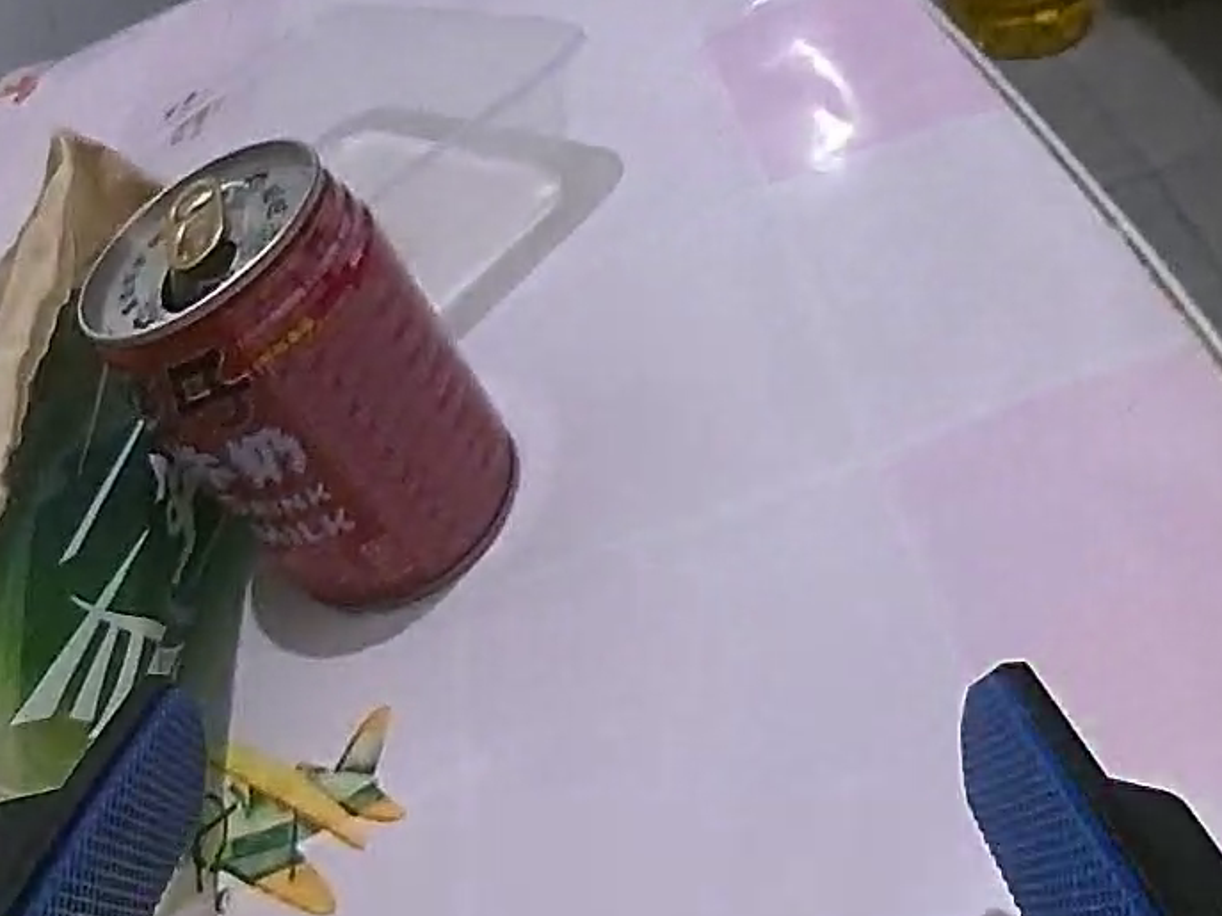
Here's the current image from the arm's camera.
Q1. if the fingers only open to 0.1 metres, is the red can at pixel (303, 376) too wide for them? (Y/N)
A1. N

Q2. Keeping the camera still, which direction would the red can at pixel (303, 376) have to move to be centred left-to-right in the image? Answer left or right.
A2. Right

